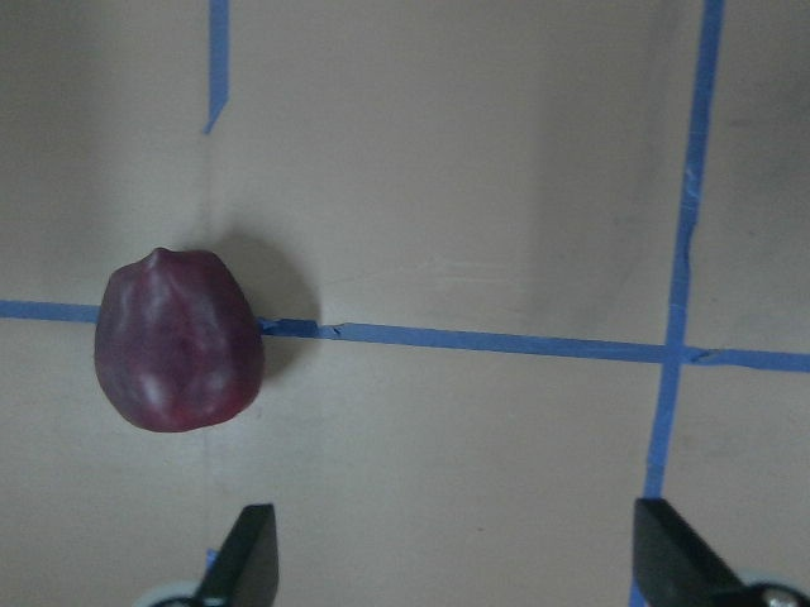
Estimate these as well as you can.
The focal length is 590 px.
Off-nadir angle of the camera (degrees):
10°
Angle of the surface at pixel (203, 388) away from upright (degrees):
60°
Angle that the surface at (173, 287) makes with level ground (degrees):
20°
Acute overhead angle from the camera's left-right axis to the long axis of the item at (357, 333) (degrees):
4°
